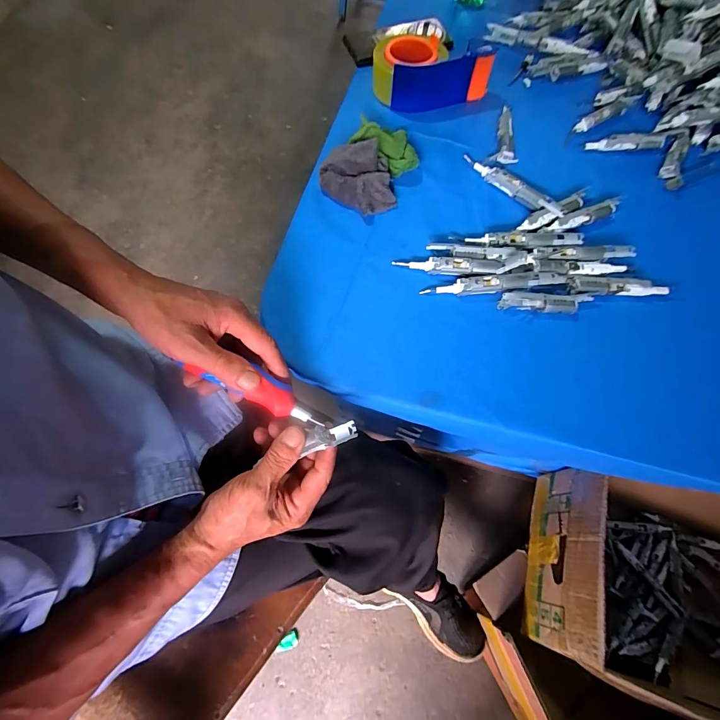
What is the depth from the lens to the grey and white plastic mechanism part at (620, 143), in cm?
51.2
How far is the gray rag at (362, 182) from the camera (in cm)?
46.4
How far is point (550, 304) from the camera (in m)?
0.403
